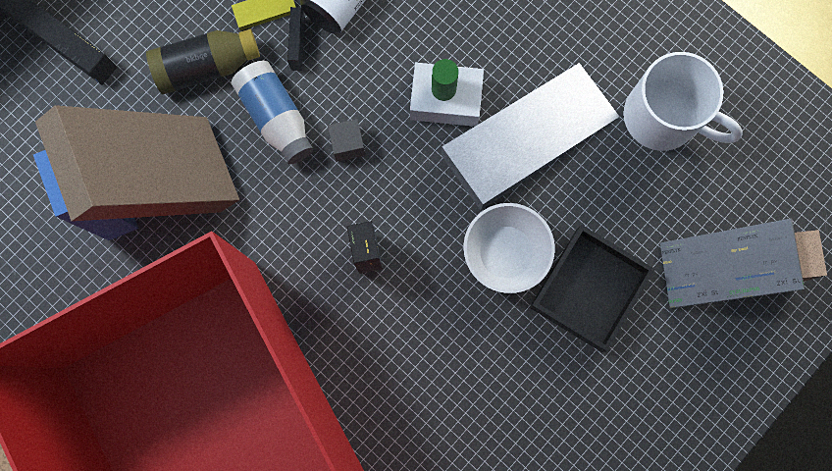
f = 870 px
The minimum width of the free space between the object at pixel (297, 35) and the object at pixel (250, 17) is 0.2 in.
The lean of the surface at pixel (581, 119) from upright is 79°.
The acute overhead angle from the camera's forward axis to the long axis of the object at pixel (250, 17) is 73°.
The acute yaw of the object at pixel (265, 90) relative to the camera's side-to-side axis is 58°.
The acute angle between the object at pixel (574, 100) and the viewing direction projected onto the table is 57°.
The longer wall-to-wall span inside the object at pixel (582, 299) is 3.4 in.
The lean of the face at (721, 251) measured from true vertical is 52°.
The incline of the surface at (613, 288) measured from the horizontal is 0°.
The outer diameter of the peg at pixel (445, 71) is 1.0 in.
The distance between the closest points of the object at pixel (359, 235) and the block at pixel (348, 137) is 3.3 in.
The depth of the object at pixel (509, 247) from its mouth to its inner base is 1.2 in.
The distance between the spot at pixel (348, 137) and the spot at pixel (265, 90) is 3.8 in.
